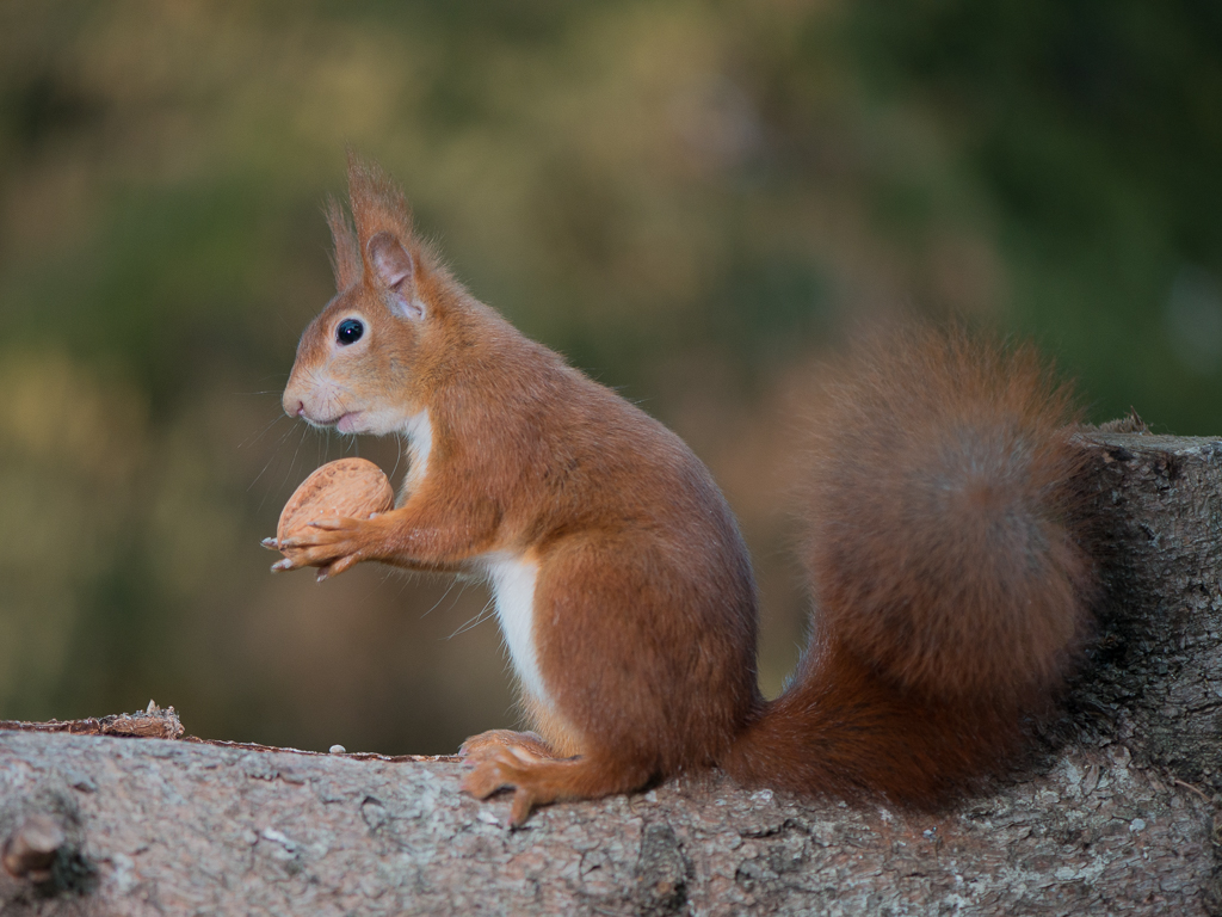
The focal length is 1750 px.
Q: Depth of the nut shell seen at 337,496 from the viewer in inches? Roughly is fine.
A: Around 20 inches.
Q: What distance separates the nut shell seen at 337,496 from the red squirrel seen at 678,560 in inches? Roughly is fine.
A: Around 4 inches.
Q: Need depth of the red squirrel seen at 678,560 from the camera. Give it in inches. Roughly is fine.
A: Around 19 inches.
